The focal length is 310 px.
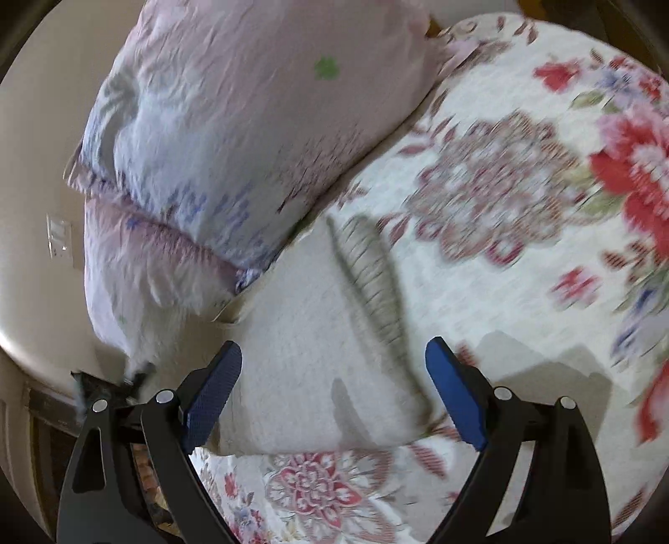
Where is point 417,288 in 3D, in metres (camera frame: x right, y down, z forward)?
(0.059, 0.004, 0.220)

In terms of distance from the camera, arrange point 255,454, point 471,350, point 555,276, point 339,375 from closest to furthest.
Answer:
1. point 555,276
2. point 471,350
3. point 339,375
4. point 255,454

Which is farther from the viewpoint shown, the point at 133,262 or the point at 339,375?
the point at 133,262

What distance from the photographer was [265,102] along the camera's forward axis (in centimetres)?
25.6

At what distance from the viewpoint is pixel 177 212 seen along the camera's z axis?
35.2cm

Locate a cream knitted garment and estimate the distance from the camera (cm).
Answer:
(301, 364), 28.1 cm

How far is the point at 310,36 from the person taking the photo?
0.712 ft

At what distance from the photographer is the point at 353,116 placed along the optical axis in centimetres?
31.3

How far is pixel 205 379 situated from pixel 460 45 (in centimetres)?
46.9

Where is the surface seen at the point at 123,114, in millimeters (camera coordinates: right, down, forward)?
(-292, -228, 259)

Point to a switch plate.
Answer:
[59,238]

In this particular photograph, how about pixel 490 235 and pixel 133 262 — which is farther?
pixel 133 262

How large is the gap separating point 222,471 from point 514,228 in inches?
19.22

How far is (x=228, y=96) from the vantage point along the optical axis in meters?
0.242

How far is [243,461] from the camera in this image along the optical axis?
32.2 centimetres

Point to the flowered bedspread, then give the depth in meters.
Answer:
[523, 234], 0.168 meters

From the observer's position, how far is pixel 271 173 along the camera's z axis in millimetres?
332

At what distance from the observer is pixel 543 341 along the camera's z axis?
0.437 feet

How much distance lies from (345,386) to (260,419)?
0.153 m

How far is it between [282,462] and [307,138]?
14.10 inches
